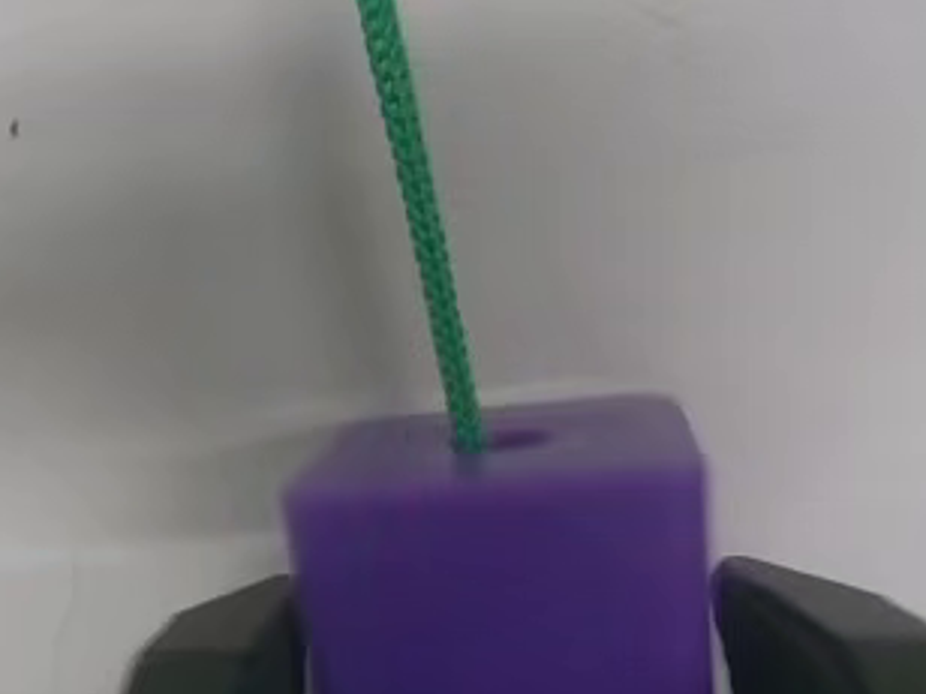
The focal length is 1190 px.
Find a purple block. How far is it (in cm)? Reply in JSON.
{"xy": [506, 605], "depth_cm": 8.5}
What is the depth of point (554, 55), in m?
0.097
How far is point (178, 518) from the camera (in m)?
0.112
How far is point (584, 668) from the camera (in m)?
0.086
